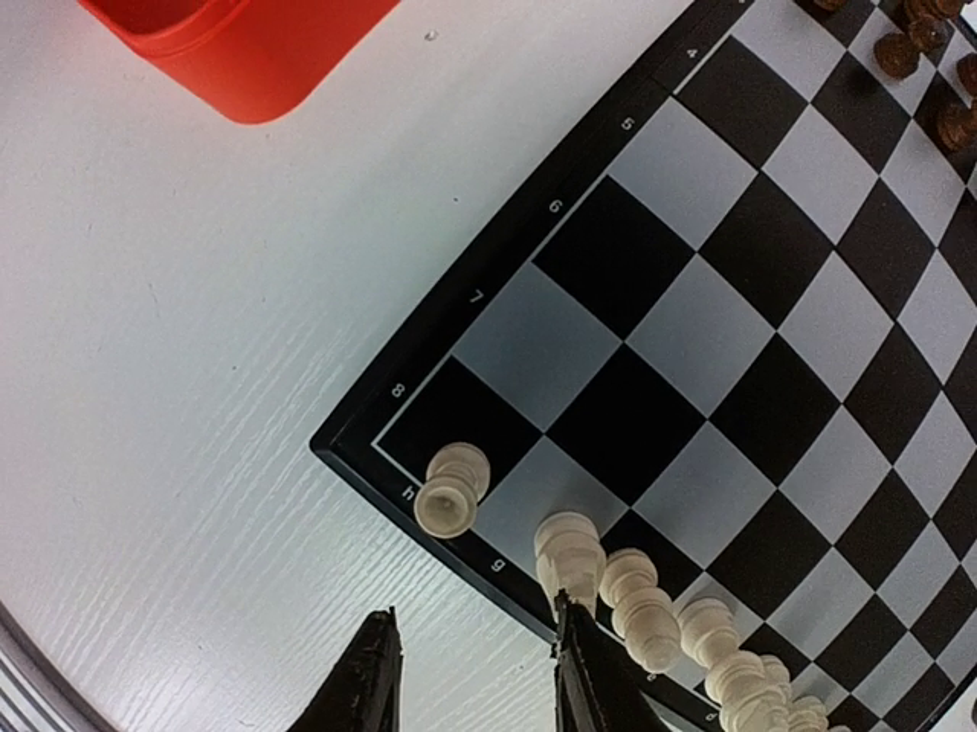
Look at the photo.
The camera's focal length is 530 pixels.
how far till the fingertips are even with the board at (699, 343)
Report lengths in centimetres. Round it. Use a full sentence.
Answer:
Projected onto the approach axis, the distance from the fingertips to the board at (699, 343) comes to 6 cm.
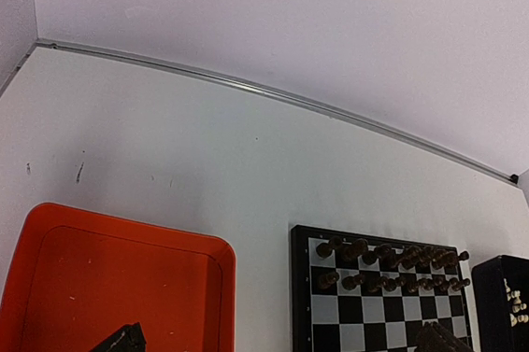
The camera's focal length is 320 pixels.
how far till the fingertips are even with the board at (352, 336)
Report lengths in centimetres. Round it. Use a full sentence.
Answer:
Projected onto the approach axis, the distance from the fingertips to the board at (352, 336) comes to 14 cm.
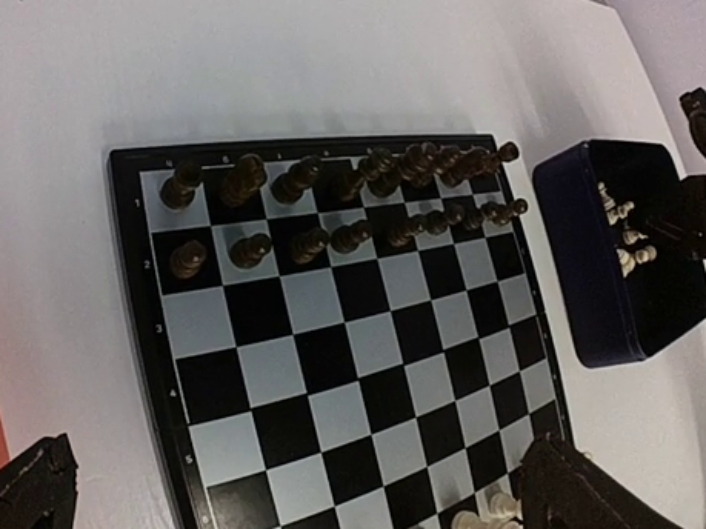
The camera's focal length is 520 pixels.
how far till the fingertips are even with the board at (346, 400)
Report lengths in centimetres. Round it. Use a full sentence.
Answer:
Projected onto the approach axis, the distance from the fingertips to the board at (346, 400) comes to 13 cm.
